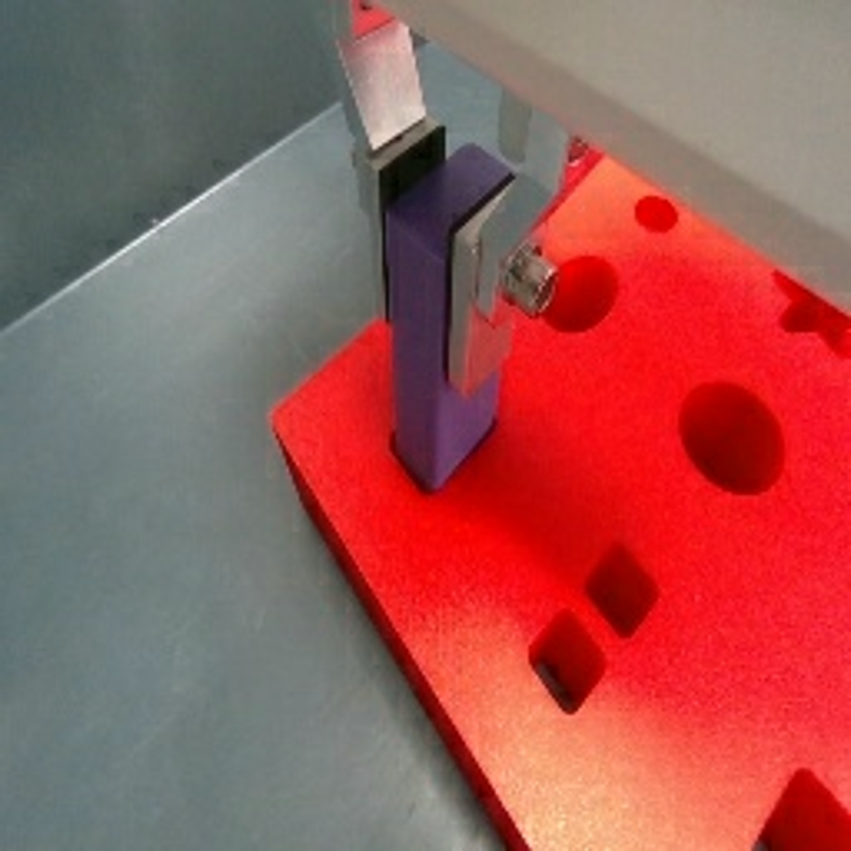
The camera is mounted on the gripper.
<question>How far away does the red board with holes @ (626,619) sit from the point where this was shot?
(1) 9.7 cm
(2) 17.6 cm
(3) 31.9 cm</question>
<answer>2</answer>
